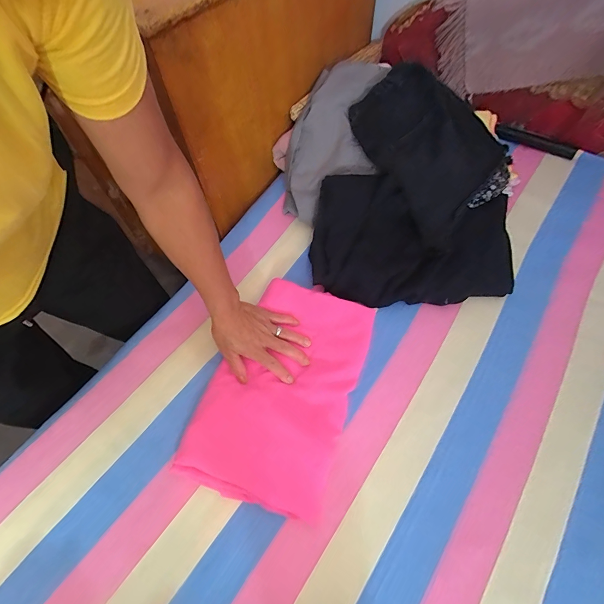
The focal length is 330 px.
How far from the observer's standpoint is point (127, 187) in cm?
33.4

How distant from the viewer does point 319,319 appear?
520mm

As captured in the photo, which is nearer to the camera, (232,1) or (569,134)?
(232,1)

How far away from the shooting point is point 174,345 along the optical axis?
1.768 feet

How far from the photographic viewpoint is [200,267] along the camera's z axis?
41.6cm

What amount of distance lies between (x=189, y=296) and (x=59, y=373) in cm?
23.0

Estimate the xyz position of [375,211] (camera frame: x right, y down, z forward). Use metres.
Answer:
(0.117, -0.144, 0.524)

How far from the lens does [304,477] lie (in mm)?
411

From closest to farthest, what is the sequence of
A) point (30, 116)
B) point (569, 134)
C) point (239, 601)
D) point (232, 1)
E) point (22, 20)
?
point (22, 20) < point (30, 116) < point (239, 601) < point (232, 1) < point (569, 134)

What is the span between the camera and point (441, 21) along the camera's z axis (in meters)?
0.641

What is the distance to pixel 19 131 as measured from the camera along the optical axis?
0.203 m

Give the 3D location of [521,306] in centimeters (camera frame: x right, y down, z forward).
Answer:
(34.6, 0.6, 52.4)

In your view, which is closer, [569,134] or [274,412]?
[274,412]

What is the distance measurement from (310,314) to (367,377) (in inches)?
5.06

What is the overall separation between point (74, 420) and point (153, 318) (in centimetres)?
17.7

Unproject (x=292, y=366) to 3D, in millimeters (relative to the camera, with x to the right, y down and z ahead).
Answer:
(-14, 97, 499)

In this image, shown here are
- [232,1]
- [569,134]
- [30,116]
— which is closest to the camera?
[30,116]

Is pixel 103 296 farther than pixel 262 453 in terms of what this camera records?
Yes

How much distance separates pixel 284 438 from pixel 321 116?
539mm

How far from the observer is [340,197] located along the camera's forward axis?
0.559 m

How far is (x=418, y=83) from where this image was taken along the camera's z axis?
594 mm

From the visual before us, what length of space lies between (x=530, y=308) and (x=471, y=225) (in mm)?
159

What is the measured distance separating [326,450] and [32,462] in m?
0.386
